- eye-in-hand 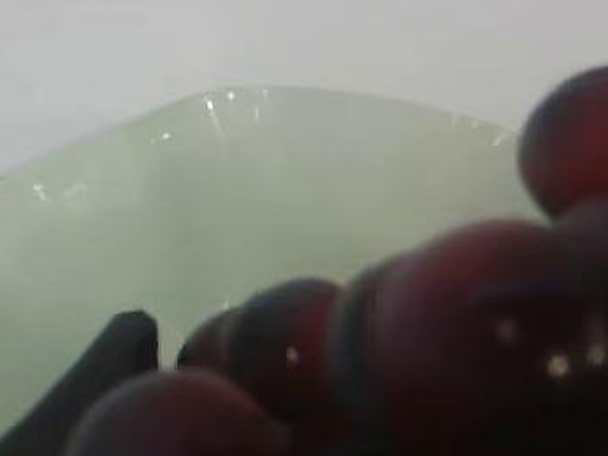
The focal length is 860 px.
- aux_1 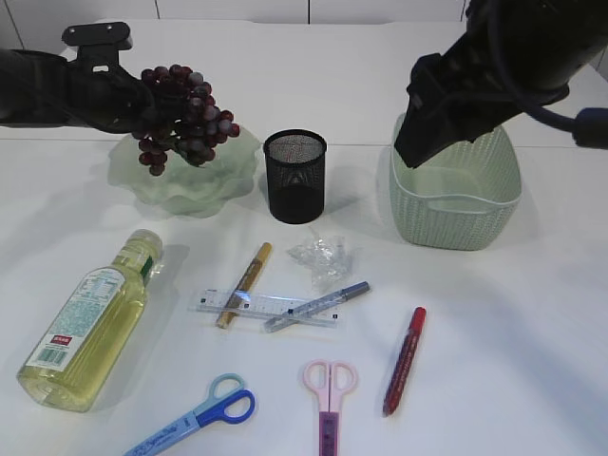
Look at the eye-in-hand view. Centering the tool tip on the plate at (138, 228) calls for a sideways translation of 3 cm to the left.
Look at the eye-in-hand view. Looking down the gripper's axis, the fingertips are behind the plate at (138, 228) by 10 cm.
